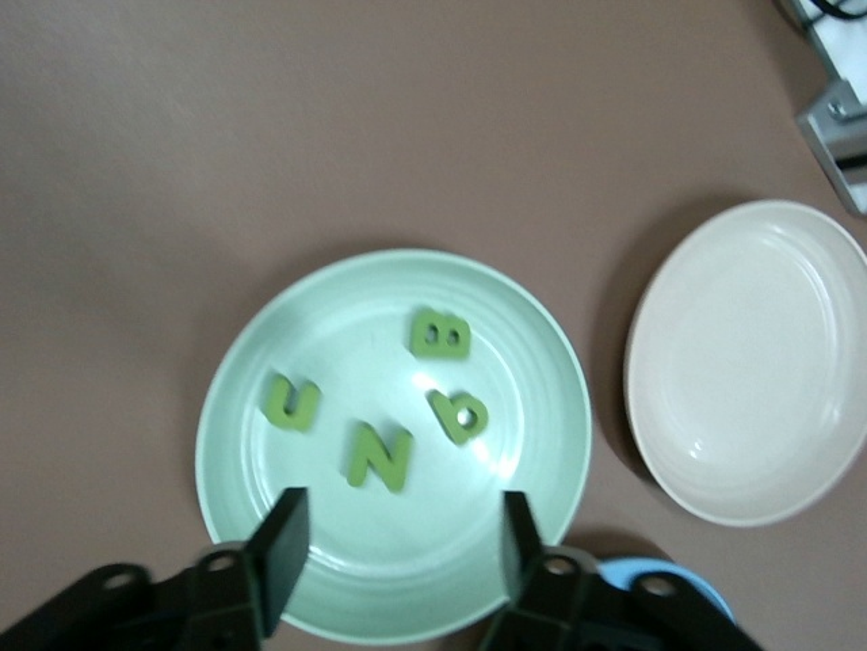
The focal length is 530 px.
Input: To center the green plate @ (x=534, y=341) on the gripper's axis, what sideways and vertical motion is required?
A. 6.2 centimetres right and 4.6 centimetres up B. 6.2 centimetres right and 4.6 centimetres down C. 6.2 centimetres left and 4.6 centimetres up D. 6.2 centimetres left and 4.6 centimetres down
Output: A
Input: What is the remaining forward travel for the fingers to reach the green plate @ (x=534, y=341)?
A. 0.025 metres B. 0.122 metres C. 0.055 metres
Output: B
